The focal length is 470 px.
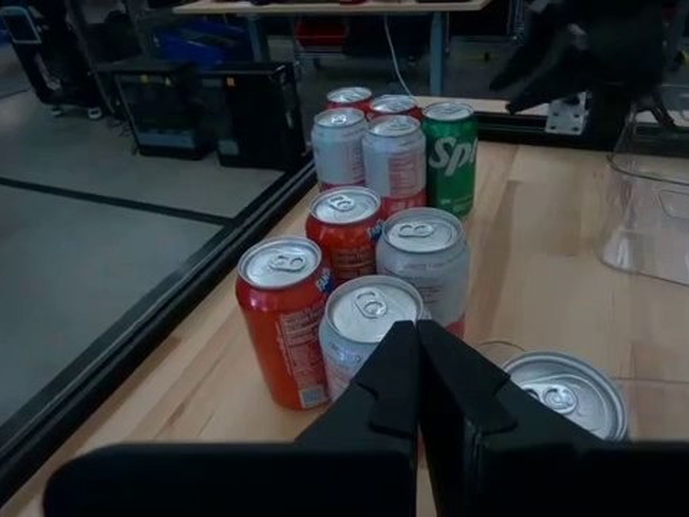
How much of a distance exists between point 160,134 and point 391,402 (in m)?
3.307

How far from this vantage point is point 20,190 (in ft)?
9.254

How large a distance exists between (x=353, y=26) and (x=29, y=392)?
8.537 feet

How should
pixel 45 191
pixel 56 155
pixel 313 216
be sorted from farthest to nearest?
pixel 56 155 > pixel 45 191 > pixel 313 216

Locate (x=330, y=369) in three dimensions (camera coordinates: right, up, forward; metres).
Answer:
(-0.008, -0.064, 0.266)

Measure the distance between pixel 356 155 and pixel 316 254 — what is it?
0.710ft

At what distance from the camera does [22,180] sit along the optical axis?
9.633ft

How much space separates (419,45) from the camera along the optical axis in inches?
110.56

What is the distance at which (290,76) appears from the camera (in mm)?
2588

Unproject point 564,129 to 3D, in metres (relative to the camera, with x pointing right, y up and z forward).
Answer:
(0.322, 0.188, 0.663)

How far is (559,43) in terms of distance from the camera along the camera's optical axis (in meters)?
0.379

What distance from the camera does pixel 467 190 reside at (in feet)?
1.719

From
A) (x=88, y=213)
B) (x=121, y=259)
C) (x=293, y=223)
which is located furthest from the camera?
(x=88, y=213)

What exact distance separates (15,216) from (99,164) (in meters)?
0.630

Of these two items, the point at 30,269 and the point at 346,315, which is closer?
the point at 346,315

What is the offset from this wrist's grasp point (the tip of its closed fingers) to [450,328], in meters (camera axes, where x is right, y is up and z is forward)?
(0.062, -0.031, 0.226)

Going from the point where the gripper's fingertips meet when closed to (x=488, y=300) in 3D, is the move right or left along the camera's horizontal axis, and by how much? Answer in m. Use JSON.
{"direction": "right", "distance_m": 0.120}

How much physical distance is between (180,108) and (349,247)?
2.869 m

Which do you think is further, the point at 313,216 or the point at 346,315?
the point at 313,216

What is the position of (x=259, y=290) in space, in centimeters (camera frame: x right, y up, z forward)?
(-5.2, -2.0, 28.9)

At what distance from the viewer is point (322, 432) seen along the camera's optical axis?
5.9 cm

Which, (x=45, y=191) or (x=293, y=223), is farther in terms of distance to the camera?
(x=45, y=191)

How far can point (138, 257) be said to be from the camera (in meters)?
2.109

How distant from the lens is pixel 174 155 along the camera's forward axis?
10.046ft

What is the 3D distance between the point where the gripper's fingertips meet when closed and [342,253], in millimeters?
232

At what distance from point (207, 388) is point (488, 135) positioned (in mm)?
553

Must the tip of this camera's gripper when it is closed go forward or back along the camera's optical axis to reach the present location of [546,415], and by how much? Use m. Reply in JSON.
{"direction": "back", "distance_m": 0.048}
